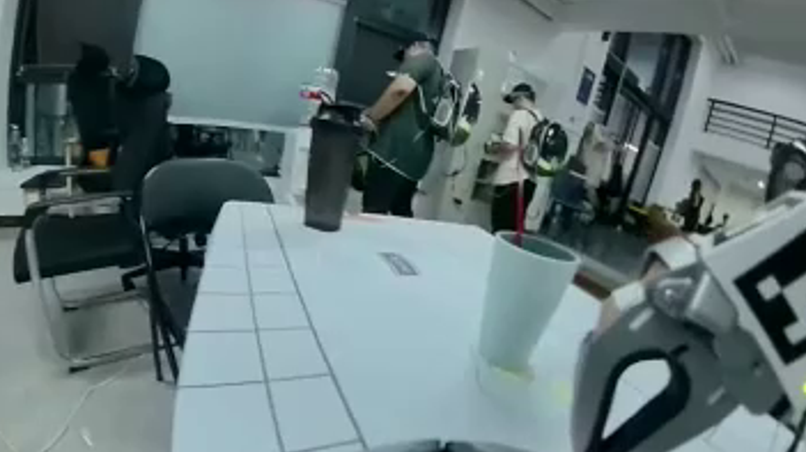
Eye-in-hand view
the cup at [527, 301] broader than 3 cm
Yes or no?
yes

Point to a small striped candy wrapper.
No small striped candy wrapper in view, so I can't say.

